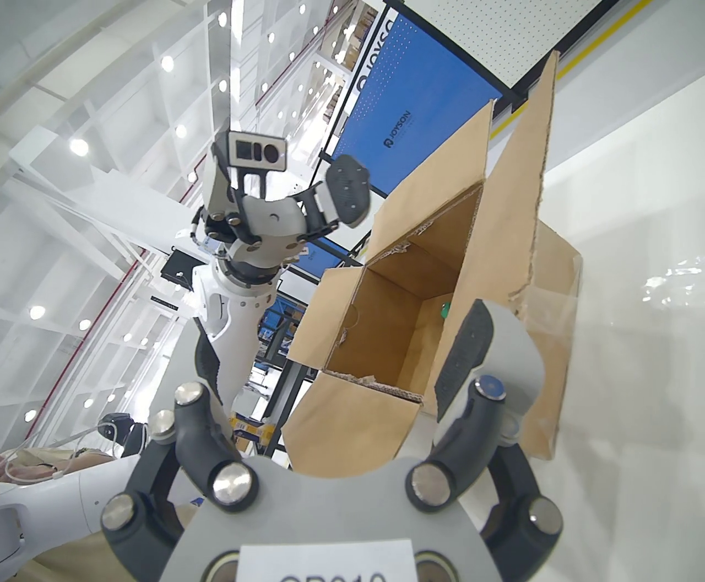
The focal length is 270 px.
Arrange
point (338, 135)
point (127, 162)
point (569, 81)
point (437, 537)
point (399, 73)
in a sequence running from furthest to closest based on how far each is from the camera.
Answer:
point (127, 162) → point (338, 135) → point (399, 73) → point (569, 81) → point (437, 537)

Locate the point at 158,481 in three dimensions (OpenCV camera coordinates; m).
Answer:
(-0.051, 0.052, 0.071)

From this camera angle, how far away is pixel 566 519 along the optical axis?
20.8 cm

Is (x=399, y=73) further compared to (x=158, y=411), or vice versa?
(x=399, y=73)

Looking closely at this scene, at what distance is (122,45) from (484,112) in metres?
4.23

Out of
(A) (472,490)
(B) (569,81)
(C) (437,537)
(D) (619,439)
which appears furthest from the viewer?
(B) (569,81)

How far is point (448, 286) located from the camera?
1.593 ft

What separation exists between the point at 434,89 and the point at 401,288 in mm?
2288

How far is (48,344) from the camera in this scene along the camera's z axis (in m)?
3.69

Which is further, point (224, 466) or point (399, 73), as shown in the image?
point (399, 73)

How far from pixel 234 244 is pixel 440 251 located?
0.30 meters

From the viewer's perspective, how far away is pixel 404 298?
55.7cm

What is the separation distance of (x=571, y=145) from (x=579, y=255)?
4.597 ft

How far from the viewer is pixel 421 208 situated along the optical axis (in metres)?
0.37

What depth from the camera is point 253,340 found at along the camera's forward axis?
0.37 metres

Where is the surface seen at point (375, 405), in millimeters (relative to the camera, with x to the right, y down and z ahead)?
(29, 107, 251)

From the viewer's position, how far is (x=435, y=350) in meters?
0.46

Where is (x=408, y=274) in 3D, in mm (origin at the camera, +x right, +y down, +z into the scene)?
(121, -32, 503)

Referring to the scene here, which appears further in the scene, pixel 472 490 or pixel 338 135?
pixel 338 135

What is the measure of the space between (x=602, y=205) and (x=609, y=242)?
5.7 cm

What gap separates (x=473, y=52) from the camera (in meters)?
1.70

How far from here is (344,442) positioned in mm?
254

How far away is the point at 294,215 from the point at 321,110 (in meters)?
7.24
